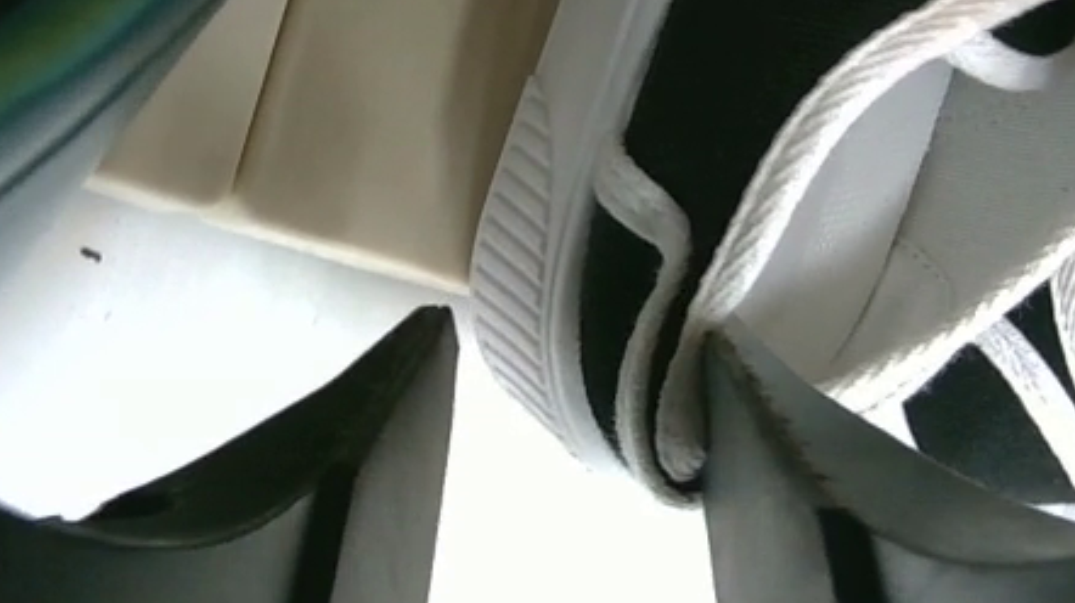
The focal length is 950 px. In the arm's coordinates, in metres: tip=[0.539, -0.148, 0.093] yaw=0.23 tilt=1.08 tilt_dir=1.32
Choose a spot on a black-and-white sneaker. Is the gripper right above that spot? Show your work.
Black-and-white sneaker: pixel (789, 32)
Where the gripper would land: (565, 327)
Offset right in the image ≈ 0.004 m
Offset up in the image ≈ 0.041 m
Image right, in the arm's axes = (cos(yaw), sin(yaw)) = (cos(0.23), sin(0.23)) = (0.974, 0.228)
Image up, in the arm's axes = (-sin(yaw), cos(yaw)) = (-0.228, 0.974)
Move = offset right · image right + offset up · image up = 0.004 · (0.974, 0.228) + 0.041 · (-0.228, 0.974) = (-0.005, 0.041) m
New position = tip + move = (0.539, -0.148) + (-0.005, 0.041) = (0.534, -0.107) m
Length of the move = √((-0.005)² + 0.041²) = 0.041 m
Lined up (within 0.02 m)? 0.041 ≥ 0.02, so no
